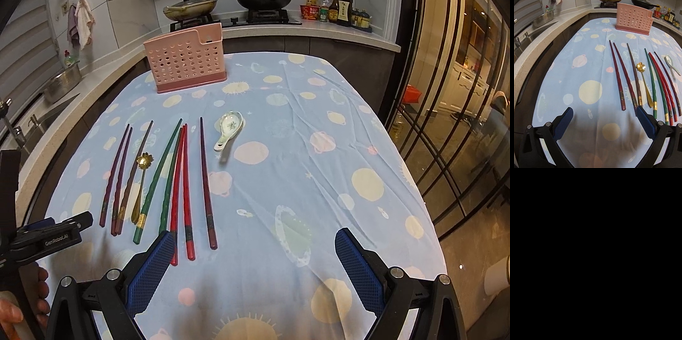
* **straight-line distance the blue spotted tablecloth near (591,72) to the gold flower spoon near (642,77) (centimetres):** 12.9
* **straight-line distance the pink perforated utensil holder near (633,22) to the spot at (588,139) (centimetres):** 45.0
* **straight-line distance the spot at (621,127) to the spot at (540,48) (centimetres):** 35.1
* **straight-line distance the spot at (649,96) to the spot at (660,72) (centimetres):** 9.6
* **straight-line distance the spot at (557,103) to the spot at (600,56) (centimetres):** 16.6
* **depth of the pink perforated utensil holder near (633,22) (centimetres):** 25.7
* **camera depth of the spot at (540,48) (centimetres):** 22.1
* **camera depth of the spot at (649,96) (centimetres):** 15.1
